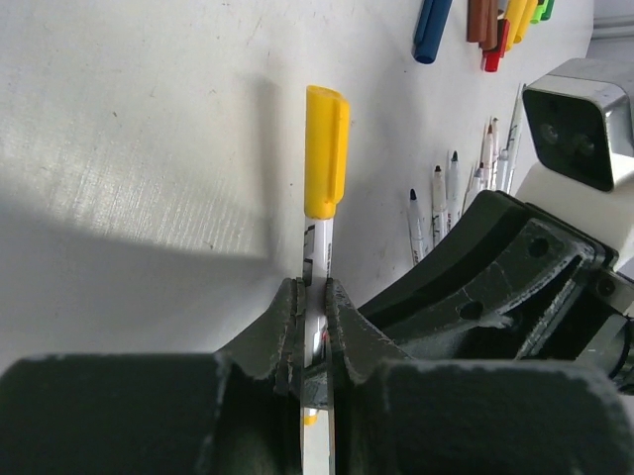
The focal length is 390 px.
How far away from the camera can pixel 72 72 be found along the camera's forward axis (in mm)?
87

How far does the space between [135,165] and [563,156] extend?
0.520 ft

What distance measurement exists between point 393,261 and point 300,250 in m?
0.092

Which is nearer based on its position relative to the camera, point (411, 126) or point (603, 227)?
point (603, 227)

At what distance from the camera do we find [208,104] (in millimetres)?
116

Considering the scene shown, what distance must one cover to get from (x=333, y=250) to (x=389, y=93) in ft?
0.277

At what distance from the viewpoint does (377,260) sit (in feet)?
0.730

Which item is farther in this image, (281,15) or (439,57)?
(439,57)

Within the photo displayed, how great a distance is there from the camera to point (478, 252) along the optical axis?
160 millimetres

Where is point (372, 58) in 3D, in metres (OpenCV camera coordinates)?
(0.025, -0.083, 0.176)

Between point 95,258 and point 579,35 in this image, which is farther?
point 579,35

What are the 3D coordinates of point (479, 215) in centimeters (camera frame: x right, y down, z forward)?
(7.0, -1.1, 16.7)

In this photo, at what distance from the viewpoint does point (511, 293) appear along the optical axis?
138 mm

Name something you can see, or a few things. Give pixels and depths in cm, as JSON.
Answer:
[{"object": "white pen", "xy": [319, 242], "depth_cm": 13.4}, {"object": "yellow pen cap", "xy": [325, 148], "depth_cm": 11.9}]

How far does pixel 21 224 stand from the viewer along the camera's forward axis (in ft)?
0.280

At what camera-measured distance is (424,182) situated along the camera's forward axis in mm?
250

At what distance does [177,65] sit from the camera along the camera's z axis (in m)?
0.105

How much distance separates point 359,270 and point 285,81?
0.107 metres
